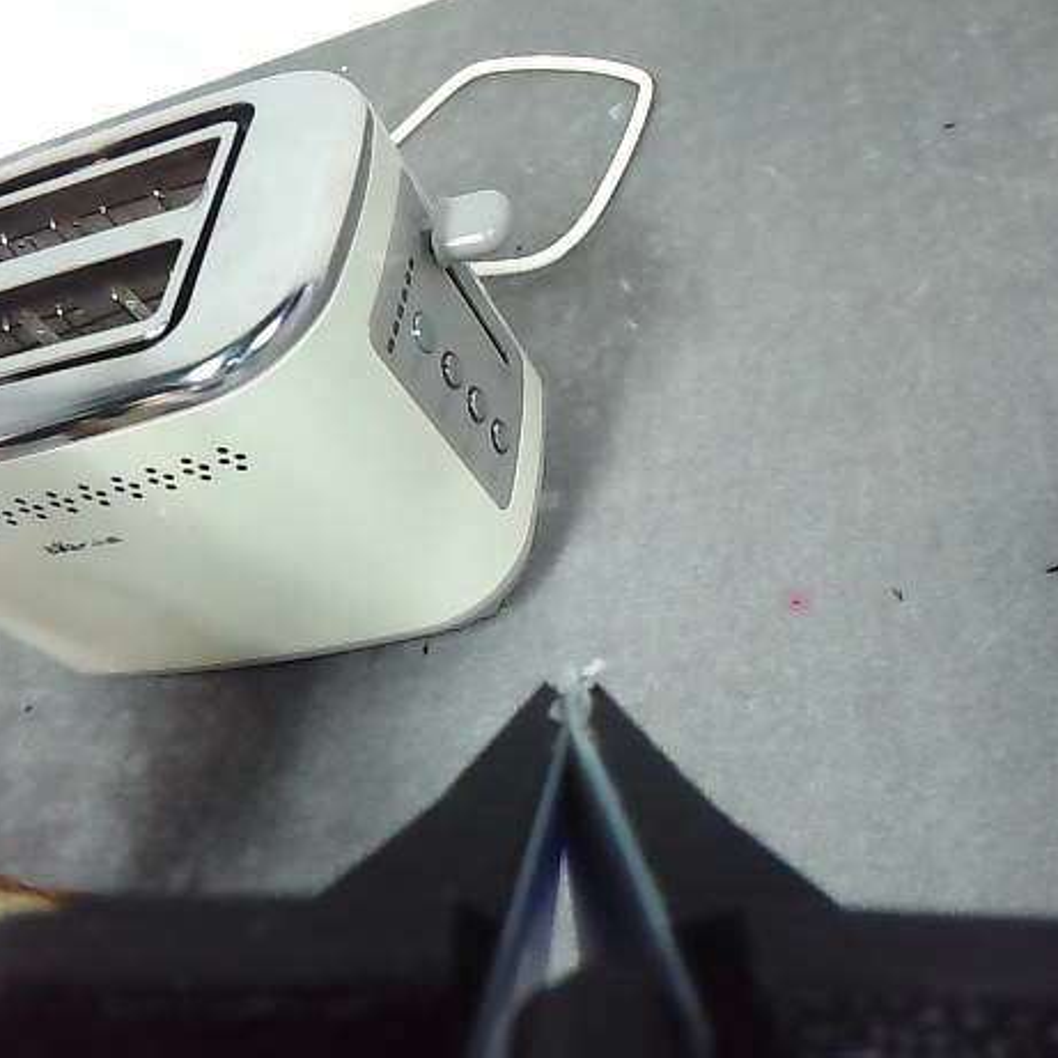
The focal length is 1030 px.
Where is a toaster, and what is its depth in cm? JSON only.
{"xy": [189, 393], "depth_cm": 30.1}
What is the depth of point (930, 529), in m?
0.39
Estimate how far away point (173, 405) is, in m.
0.30
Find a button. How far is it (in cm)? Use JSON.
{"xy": [423, 333], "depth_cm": 35.8}
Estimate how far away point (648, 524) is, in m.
0.44
